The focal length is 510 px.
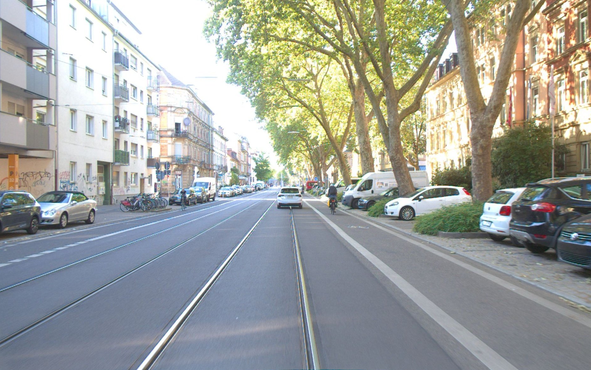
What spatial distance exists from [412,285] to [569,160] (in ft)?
89.5

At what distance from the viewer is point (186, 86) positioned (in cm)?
7507

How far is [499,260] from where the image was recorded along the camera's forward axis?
1087 cm

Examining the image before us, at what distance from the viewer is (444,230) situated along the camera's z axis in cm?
1564

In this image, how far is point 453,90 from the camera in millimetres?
52120

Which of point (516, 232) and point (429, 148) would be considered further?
point (429, 148)

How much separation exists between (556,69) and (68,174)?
32599 millimetres

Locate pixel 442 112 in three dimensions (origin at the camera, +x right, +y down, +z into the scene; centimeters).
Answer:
(1622, -763, 5580)

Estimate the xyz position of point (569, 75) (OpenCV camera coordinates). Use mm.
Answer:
(16405, -6231, 30276)

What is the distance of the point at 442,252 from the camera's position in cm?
1230

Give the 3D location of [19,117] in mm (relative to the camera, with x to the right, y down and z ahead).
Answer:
(-15953, -3742, 29567)

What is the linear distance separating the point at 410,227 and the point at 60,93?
993 inches

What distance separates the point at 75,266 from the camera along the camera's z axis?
10.0m

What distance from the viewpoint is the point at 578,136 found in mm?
29440

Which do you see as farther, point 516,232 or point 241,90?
point 241,90

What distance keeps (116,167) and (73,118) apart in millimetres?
9388

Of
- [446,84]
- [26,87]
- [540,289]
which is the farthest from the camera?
[446,84]

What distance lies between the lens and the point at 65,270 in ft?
31.6

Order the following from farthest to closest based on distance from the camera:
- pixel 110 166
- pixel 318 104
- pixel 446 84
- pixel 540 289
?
pixel 446 84, pixel 318 104, pixel 110 166, pixel 540 289

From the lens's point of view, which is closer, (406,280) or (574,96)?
(406,280)

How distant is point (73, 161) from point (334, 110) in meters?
34.5

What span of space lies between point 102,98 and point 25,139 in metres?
15.4

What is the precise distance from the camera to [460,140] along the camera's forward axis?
5094cm
